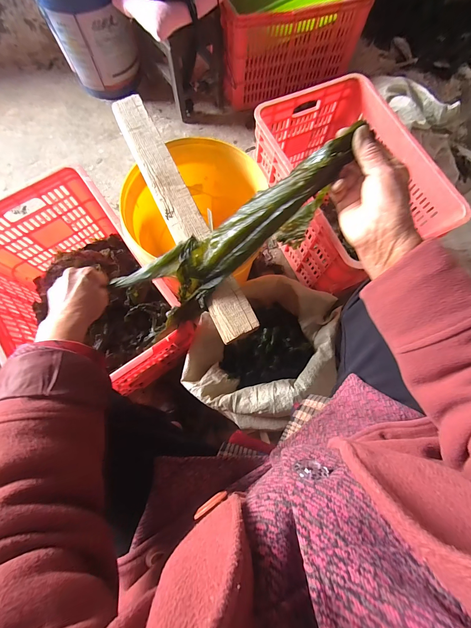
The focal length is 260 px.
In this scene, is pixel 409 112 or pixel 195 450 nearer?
pixel 195 450

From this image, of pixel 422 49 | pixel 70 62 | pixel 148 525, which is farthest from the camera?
pixel 422 49

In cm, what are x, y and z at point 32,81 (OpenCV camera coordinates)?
(-88.8, -101.9, 114.6)

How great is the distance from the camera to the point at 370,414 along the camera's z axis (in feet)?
1.178

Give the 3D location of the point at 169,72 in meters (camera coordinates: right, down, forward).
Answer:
(-0.245, -0.892, 0.967)

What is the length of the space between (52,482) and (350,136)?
448mm

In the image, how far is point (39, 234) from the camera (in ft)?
2.456

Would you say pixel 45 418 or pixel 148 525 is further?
pixel 148 525

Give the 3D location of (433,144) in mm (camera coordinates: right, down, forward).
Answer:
(743, -636, 981)

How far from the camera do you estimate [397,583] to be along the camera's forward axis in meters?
0.123

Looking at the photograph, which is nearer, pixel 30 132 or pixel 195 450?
pixel 195 450

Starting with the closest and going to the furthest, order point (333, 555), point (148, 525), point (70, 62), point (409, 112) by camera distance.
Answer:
point (333, 555) → point (148, 525) → point (409, 112) → point (70, 62)

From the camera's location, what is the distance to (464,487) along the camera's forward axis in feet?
0.513

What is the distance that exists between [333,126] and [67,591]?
47.76 inches

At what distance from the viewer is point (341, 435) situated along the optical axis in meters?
0.357

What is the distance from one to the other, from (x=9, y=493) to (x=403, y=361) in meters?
0.399

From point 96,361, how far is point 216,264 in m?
0.207

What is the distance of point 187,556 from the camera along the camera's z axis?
0.547ft

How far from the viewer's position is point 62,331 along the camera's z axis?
32.6cm

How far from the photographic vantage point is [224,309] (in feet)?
1.394

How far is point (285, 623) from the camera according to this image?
12.8 centimetres

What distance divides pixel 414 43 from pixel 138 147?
163.4 centimetres

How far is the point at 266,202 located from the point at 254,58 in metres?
1.038
